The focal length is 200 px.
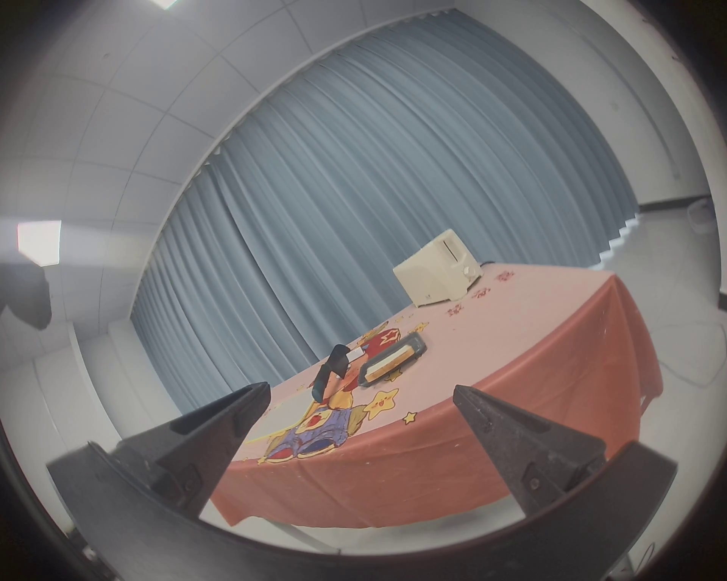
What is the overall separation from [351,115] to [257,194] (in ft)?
3.063

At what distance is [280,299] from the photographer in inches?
54.48

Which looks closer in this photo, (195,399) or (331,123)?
(331,123)

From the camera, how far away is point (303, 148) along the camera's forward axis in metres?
1.237

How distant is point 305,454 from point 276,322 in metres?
1.314

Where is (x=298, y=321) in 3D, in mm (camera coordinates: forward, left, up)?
(1386, 468, -232)

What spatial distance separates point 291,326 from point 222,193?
1.327 m

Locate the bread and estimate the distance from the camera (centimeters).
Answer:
[384,366], 33.2 centimeters

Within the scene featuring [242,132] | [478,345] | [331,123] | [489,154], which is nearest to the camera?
[478,345]

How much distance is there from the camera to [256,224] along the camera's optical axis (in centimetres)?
137.0

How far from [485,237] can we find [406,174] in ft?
2.148

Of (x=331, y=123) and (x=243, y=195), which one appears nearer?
(x=331, y=123)

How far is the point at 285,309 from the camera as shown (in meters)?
1.388

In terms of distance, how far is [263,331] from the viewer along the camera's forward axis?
1.484 meters

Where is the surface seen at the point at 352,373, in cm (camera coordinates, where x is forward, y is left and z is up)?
(48.4, 2.7, -21.7)

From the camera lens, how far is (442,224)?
1157mm

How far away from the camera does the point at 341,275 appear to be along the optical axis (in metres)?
1.300

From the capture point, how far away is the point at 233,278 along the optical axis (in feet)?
4.837
